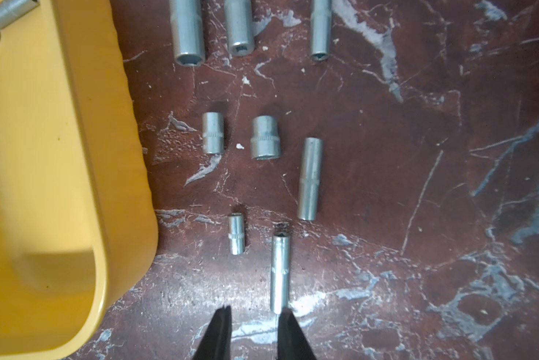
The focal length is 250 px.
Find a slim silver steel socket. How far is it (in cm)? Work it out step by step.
Location: (236, 232)
Edges: (236, 213), (236, 254)
Span in pixels = 254 - 213 = 41 px
Physical span ≈ 2.6 cm
Depth = focal length × physical span / span in pixels = 250 × 2.6 / 41 = 15.9 cm
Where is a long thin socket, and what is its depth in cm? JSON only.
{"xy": [310, 177], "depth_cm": 14.9}
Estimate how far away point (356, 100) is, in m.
0.15
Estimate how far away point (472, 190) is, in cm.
14.0
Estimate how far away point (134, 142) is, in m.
0.17
